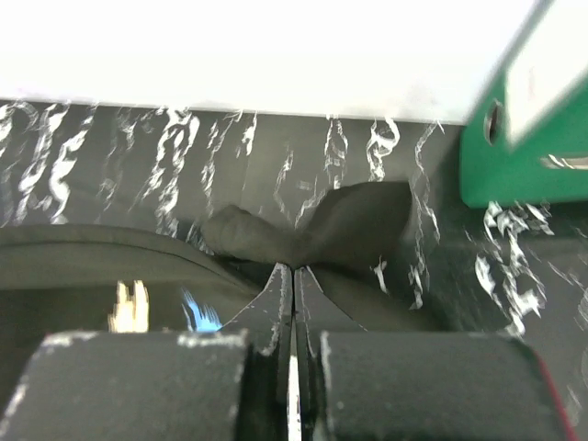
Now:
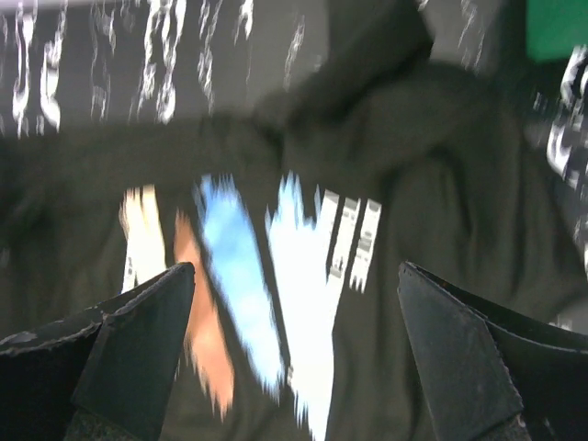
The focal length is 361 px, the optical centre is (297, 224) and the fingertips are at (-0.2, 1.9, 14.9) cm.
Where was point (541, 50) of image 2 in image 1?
[471, 201]
